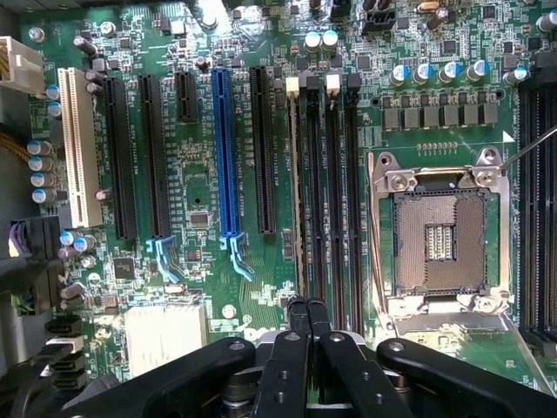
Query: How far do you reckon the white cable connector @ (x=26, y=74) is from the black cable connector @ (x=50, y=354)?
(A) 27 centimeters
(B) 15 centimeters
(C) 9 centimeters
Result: B
